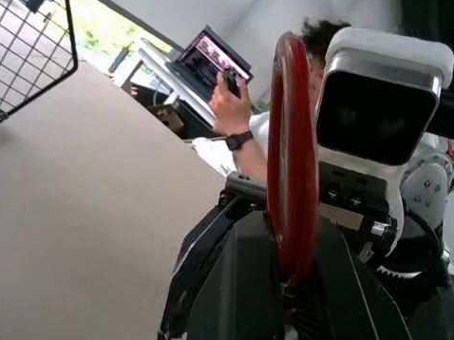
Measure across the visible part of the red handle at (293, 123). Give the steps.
True size ~ 4.6 cm
Edges: (293, 34), (293, 280)
Size in the image = 280 - 34 = 246 px
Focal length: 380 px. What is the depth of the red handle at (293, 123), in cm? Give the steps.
Depth = focal length * true size / size in the image = 380 * 4.6 / 246 = 7.1 cm
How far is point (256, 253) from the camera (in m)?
0.071
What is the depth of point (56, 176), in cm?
29.3
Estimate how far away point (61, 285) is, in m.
0.212
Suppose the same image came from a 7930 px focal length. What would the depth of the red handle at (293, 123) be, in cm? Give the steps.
Depth = focal length * true size / size in the image = 7930 * 4.6 / 246 = 148.3 cm
